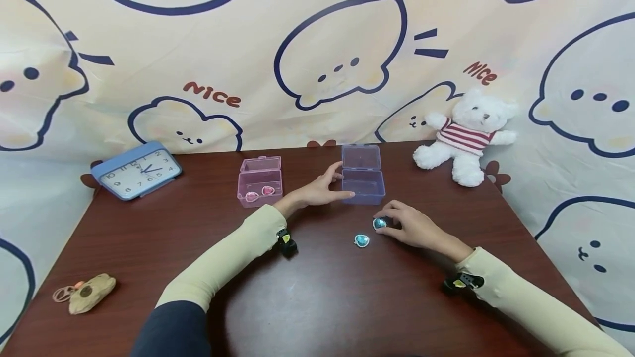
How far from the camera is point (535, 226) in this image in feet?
1.803

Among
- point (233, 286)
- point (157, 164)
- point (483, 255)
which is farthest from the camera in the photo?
point (157, 164)

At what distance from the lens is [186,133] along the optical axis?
58.1cm

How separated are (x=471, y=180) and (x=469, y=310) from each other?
31.8 cm

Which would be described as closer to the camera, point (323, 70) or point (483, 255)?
point (483, 255)

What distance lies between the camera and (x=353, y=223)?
1.770 feet

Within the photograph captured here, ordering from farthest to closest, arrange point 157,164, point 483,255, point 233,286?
point 157,164
point 233,286
point 483,255

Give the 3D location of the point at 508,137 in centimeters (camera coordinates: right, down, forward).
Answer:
(47.1, -11.8, 60.5)

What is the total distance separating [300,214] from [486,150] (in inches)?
21.92

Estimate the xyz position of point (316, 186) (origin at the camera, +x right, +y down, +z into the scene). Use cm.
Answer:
(-1.5, 1.7, 49.6)

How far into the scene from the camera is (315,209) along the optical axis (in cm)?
56.8

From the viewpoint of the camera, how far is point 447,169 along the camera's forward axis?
64.6cm

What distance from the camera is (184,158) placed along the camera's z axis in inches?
25.96

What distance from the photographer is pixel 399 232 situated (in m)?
0.476

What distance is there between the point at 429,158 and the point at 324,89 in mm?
335

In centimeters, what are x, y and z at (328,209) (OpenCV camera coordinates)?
(1.3, 8.1, 56.7)

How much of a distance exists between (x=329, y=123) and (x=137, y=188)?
0.491 m

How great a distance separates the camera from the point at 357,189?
1.969ft

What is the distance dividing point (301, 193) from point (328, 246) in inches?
5.65

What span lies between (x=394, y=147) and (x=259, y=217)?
1.614 ft

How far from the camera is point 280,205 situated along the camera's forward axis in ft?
1.450

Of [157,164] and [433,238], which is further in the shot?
[157,164]
